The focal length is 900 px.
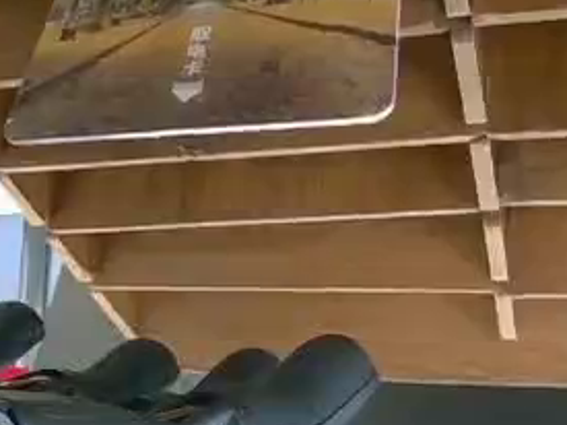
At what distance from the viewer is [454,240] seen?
208 millimetres

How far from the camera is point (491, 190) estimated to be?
178 mm

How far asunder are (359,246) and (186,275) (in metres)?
0.043

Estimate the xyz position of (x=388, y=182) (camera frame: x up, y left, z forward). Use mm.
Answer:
(7, -21, 191)

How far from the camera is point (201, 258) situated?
0.732 ft

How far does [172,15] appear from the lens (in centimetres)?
12.9

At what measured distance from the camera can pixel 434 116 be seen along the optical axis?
0.167 m

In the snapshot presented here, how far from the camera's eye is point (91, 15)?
133 mm

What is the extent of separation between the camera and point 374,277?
211 mm

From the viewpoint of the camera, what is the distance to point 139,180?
209mm

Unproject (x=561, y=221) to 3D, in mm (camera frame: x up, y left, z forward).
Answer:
(-2, -59, 204)

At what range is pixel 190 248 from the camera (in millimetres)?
224

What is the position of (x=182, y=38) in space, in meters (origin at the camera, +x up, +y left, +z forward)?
(0.025, 0.015, 0.125)
